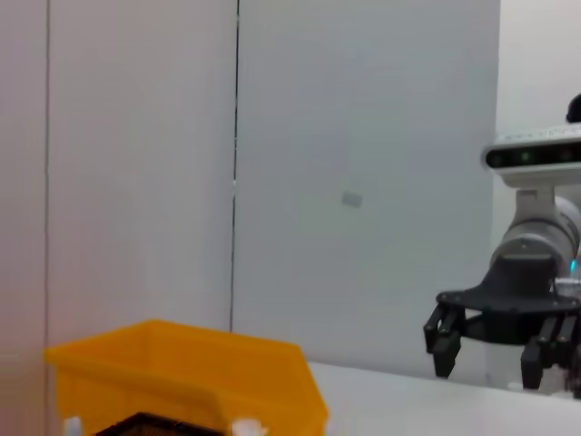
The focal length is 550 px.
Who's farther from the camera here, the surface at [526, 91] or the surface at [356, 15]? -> The surface at [526, 91].
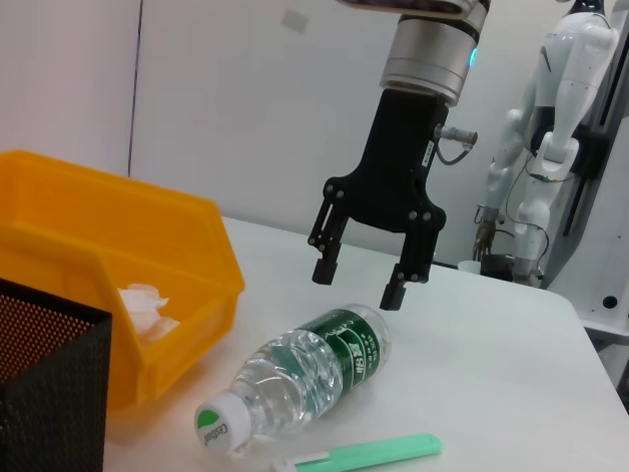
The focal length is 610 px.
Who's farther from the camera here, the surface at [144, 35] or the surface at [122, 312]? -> The surface at [144, 35].
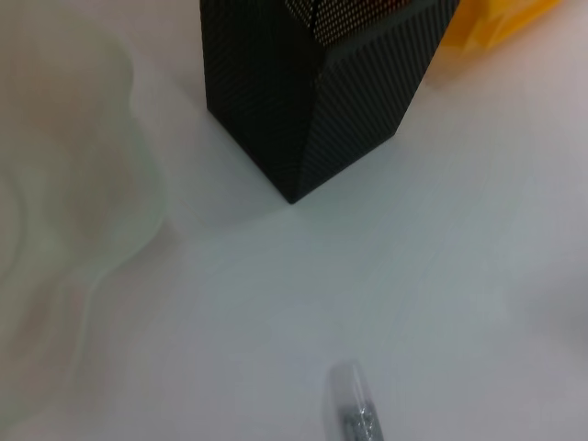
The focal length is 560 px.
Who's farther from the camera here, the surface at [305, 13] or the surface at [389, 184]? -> The surface at [389, 184].
